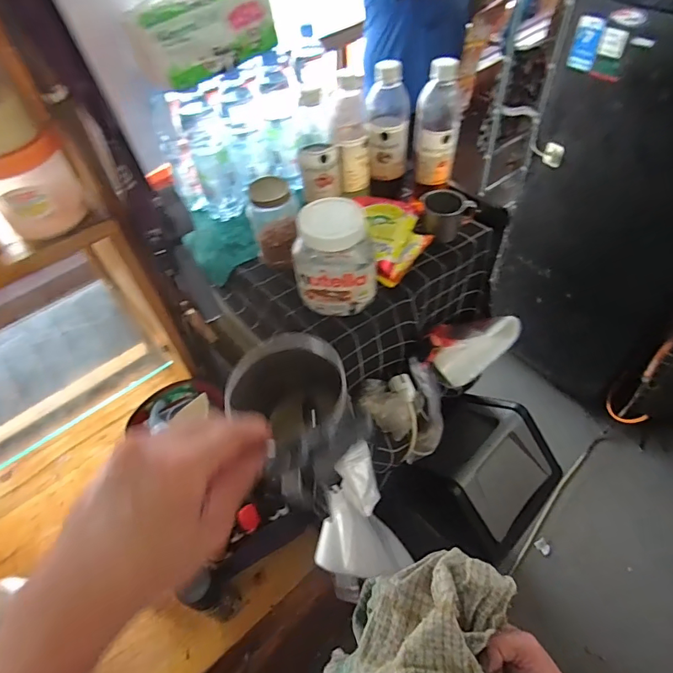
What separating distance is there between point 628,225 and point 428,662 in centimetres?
142.9

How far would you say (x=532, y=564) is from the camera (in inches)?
53.63

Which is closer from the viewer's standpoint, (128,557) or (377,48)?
(128,557)

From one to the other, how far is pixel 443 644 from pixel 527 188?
1.416m

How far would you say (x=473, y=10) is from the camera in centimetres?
162.6

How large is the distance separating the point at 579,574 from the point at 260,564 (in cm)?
114.8

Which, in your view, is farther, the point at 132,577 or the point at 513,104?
the point at 513,104

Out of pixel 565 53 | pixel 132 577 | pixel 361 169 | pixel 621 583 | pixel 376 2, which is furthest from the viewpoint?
pixel 376 2

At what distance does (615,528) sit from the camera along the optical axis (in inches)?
55.68

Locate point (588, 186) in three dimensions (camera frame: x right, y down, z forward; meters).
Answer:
(0.763, -0.455, 1.327)

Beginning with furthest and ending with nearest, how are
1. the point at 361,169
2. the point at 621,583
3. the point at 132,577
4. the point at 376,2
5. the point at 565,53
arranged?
the point at 376,2
the point at 621,583
the point at 565,53
the point at 361,169
the point at 132,577

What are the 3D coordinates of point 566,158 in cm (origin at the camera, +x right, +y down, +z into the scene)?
(68.1, -52.7, 130.1)

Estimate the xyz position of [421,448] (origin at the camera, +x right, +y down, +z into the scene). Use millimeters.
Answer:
(161, 212, 828)

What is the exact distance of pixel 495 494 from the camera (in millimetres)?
938

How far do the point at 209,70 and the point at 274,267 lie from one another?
29.2 centimetres

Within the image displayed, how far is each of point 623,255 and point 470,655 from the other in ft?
4.648

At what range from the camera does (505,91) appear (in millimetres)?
1392

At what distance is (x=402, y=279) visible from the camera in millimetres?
680

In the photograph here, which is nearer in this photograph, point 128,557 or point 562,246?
point 128,557

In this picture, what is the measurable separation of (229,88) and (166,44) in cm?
14.0

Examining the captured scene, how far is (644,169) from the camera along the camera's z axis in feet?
4.071

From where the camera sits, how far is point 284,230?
2.249ft

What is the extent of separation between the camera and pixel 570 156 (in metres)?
1.287
